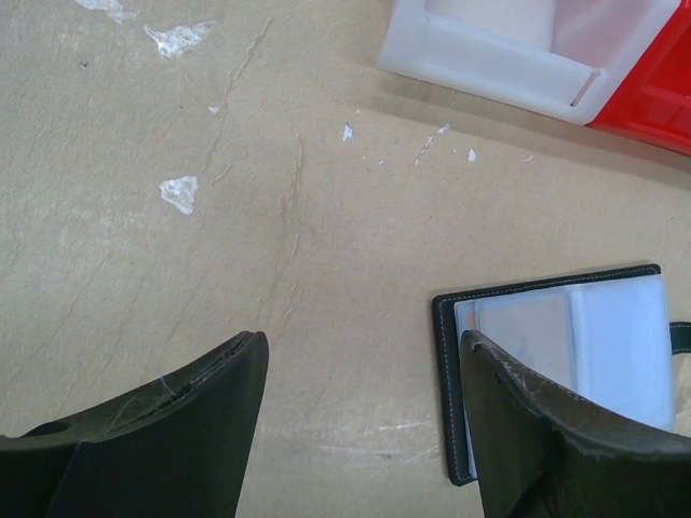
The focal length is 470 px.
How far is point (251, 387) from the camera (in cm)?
12.9
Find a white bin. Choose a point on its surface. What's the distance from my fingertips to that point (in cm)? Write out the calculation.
Where the fingertips would meet: pixel (361, 342), depth ≈ 14.8 cm
White bin: pixel (542, 54), depth ≈ 21.9 cm
Forward = object depth - fingertip depth = 21.9 - 14.8 = 7.1 cm
Right of the fingertips ≈ 8.2 cm
Down from the fingertips ≈ -12.4 cm
Straight-line distance = sqrt(forward^2 + right^2 + down^2) = sqrt(7.1^2 + 8.2^2 + (-12.4)^2) = 16.5 cm
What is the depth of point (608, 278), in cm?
27.9
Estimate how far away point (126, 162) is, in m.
0.203
